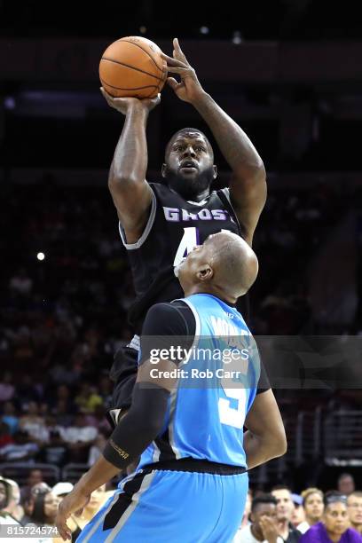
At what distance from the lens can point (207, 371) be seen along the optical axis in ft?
17.7

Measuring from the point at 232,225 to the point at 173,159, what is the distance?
43 centimetres

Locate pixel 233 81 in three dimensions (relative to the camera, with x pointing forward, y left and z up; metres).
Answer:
(29.56, -1.04, 3.75)

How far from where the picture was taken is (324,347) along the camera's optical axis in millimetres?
18224

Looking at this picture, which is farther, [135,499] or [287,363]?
[287,363]

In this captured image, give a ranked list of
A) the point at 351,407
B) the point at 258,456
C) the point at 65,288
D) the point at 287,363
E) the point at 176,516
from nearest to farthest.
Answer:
the point at 176,516, the point at 258,456, the point at 287,363, the point at 351,407, the point at 65,288

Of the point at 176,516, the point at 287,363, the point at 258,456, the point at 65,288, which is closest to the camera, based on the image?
the point at 176,516

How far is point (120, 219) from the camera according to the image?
675 centimetres

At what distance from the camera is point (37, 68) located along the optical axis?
29.4m

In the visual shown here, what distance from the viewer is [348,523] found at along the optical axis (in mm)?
12219

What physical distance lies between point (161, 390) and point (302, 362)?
806cm

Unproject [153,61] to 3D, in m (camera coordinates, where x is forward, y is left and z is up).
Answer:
(6.84, 0.12, 0.96)

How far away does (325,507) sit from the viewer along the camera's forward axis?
41.8 ft

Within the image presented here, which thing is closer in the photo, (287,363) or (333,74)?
(287,363)

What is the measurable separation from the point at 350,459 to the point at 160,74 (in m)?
14.2

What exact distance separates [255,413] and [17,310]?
20107 millimetres

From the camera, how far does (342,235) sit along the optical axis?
3164cm

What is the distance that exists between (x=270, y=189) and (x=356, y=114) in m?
3.64

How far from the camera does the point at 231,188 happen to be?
7151mm

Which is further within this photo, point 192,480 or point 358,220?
point 358,220

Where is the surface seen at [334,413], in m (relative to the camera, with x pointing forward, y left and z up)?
(20.43, -2.08, -1.94)

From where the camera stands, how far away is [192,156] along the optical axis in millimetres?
6980

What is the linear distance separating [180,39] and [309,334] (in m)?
6.90
